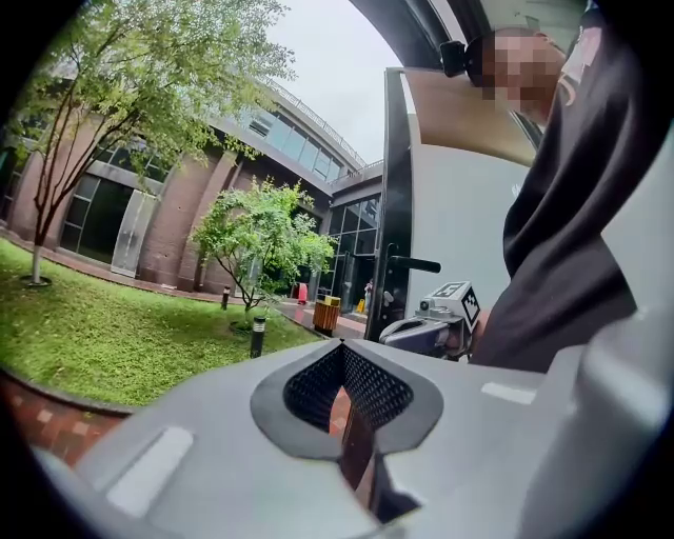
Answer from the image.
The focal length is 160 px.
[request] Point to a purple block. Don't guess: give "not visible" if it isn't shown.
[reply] not visible
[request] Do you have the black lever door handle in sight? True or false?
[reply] true
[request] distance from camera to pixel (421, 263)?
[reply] 14.0 inches
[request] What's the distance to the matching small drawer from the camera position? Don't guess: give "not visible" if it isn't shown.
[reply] not visible
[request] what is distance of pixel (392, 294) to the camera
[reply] 15.7 inches
